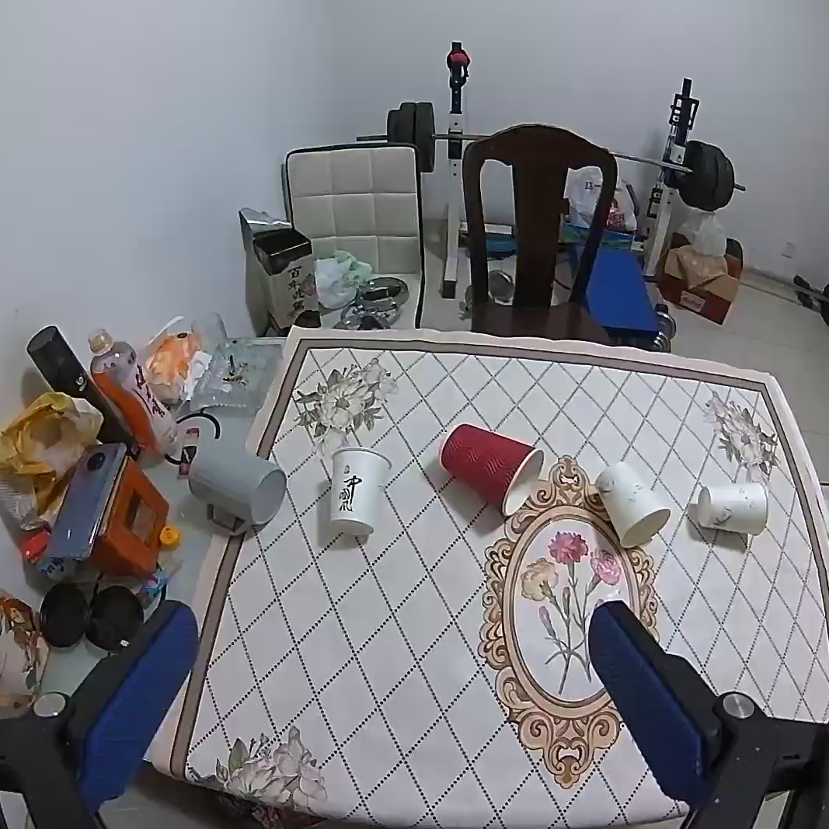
> Which way must the camera pan, left or right, for the orange box near 130,520 to arrive at the middle of the frame?
A: left
B: right
A
> Suppose the robot wants the white cup near 632,503 dead centre in its view. Should it rotate the camera right or left?
A: right
B: left
A
> To give the red ribbed cup near 489,475 more sideways clearance from the grey mug, which way should the red ribbed cup near 489,475 be slid in the image, right or left?
A: left
B: right
B
> If the white cup near 632,503 slid into the grey mug, which way would the grey mug get knocked from the camera's view, right or left?
A: left
B: right
A
